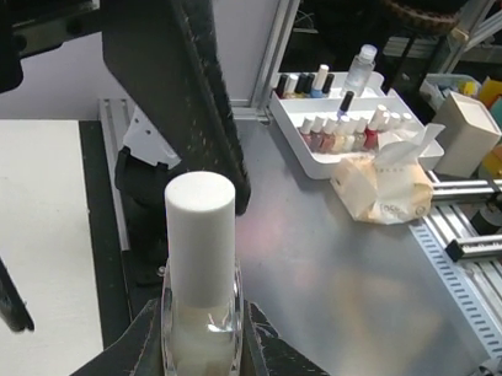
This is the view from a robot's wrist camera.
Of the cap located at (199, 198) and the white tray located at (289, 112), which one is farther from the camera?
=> the white tray
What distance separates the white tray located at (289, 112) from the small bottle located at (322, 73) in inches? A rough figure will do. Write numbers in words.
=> four inches
